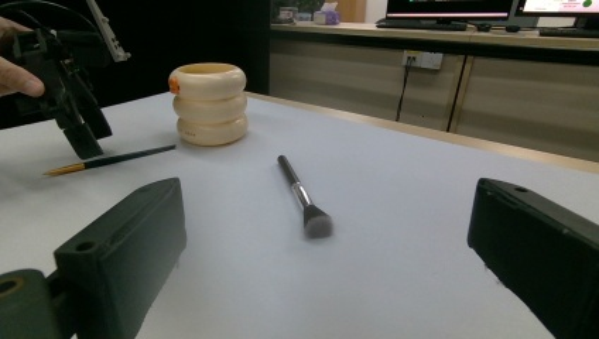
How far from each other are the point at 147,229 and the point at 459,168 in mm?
384

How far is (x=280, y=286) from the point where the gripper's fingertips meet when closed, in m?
0.134

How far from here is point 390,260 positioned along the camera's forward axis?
242 mm

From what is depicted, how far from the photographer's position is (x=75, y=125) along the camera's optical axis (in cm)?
32.4

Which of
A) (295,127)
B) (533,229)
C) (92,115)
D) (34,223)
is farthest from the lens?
(295,127)

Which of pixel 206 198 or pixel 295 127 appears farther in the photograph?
pixel 295 127

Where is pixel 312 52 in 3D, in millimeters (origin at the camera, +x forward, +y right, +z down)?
(1662, 76, -628)

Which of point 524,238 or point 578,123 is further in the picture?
point 578,123

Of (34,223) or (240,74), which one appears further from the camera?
(240,74)

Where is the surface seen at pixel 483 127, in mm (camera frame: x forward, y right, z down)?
(1387, 841, -186)

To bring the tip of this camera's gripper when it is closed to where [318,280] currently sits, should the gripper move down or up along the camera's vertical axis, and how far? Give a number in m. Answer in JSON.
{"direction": "down", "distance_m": 0.075}

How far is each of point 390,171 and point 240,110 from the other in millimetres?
219

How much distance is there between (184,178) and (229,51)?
1037mm

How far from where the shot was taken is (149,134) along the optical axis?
0.466m

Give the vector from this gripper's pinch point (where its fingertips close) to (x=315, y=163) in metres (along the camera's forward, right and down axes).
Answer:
(0.277, 0.013, -0.014)

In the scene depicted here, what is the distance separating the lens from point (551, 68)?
1183 mm

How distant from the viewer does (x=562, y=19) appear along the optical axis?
4.798ft

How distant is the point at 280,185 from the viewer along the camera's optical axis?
34.2cm

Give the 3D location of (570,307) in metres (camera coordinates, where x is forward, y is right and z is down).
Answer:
(0.061, 0.054, 0.028)

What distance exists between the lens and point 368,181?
1.148 ft

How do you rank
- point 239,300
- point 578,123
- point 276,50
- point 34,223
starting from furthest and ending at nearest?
point 276,50 → point 578,123 → point 34,223 → point 239,300

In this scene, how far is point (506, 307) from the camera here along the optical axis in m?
0.203

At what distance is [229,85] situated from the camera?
400 millimetres

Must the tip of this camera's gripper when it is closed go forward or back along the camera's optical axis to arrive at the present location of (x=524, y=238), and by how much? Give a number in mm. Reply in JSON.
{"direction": "back", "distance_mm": 42}

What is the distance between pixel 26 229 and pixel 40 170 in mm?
130

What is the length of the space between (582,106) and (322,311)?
1493 millimetres

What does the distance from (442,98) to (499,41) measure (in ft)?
1.020
